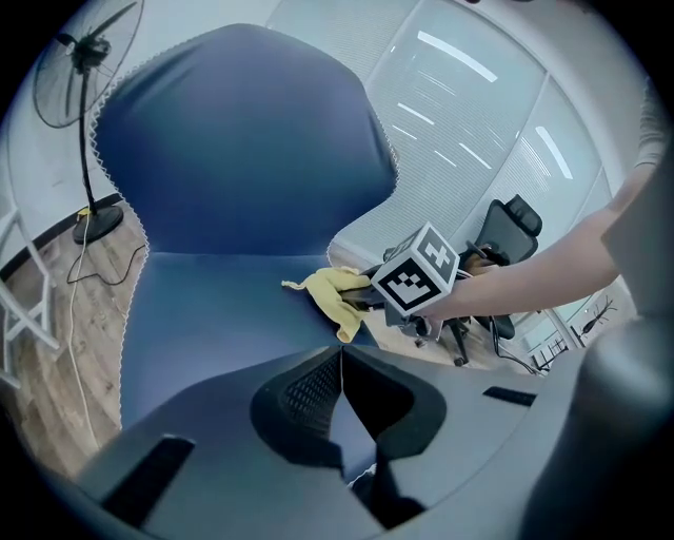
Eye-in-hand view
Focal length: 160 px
If I drew a straight line from the point at column 213, row 184 to the point at column 277, row 251, how long would it be? Answer in metres. Just the number. 0.166
Where along the depth axis is the point at column 329, row 154, counting from the camera? Answer in metres. Just the number. 0.224
Could you check which is nearer to the camera, the point at column 293, row 304 or the point at column 213, row 184? point at column 213, row 184
Estimate the distance that separates the point at column 329, row 154 and the point at column 281, row 366. Answer in metres. Just the number. 0.279
